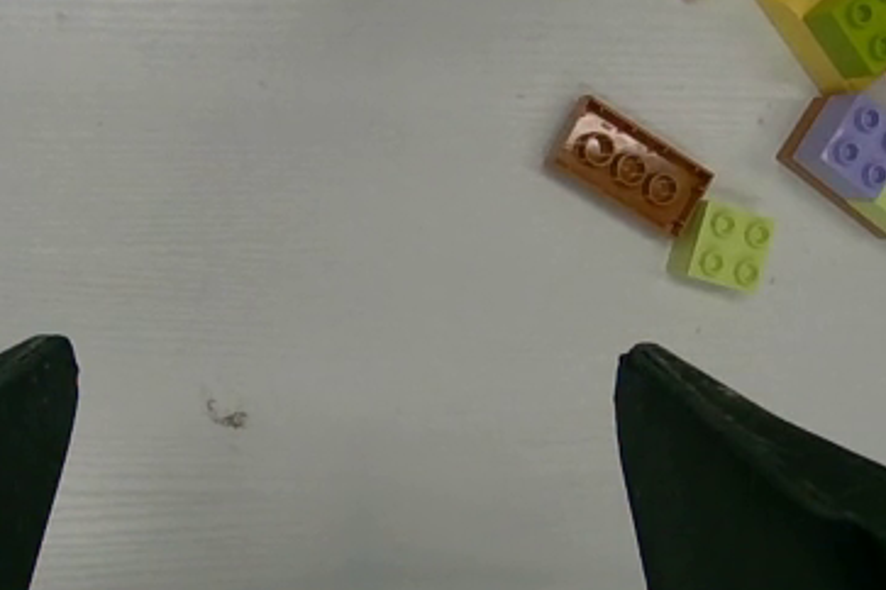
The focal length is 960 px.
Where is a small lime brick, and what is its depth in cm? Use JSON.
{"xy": [721, 247], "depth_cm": 37.7}
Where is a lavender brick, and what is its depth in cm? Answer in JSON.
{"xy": [853, 149], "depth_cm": 37.1}
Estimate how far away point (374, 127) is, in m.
0.366
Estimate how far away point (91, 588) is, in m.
0.362
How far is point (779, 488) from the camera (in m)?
0.089
